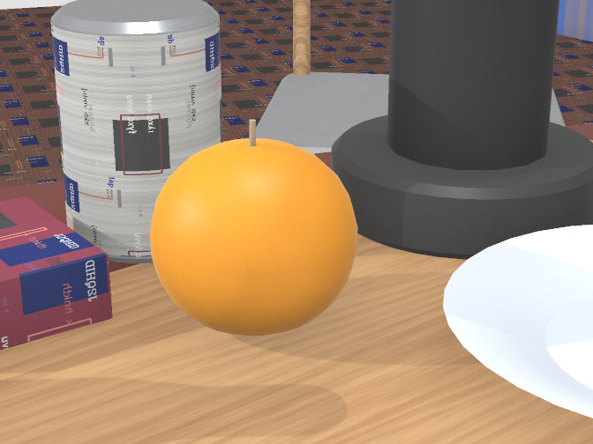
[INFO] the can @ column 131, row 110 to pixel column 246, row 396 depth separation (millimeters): 80
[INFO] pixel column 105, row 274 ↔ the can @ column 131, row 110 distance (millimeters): 75
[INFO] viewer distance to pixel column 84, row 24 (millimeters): 485
